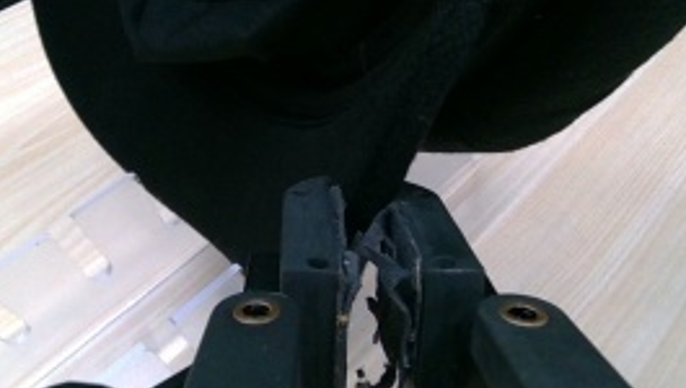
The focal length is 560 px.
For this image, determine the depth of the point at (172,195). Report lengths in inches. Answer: 8.2 in
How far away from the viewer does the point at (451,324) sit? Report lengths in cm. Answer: 8.2 cm
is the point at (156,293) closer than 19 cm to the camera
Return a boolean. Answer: False
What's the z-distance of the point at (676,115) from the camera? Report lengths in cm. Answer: 32.9 cm
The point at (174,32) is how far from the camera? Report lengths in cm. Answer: 15.5 cm
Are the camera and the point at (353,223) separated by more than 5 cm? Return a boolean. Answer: True
